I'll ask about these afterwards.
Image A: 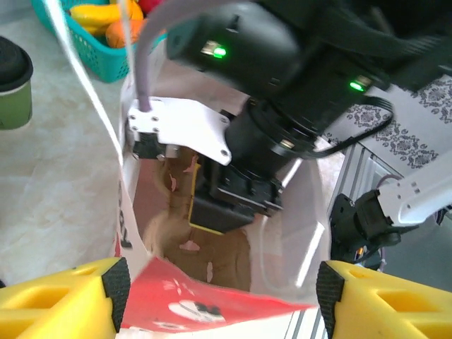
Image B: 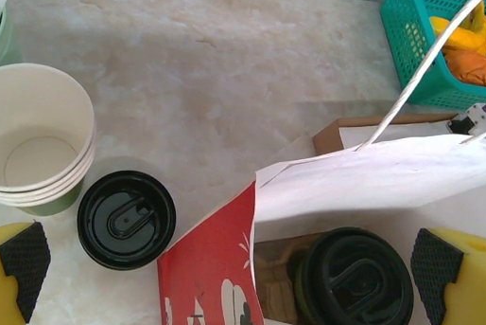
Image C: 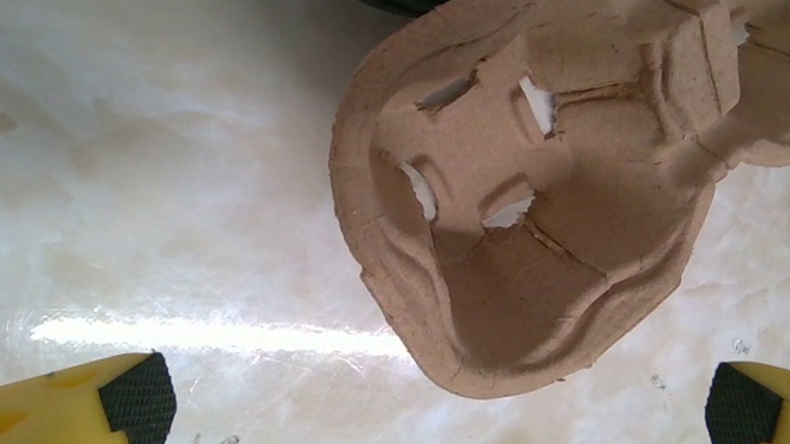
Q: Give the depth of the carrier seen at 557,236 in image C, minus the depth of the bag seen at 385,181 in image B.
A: -79 mm.
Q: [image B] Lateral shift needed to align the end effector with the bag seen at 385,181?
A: Right: 107 mm.
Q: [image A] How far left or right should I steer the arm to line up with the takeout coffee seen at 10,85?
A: Left: 256 mm.
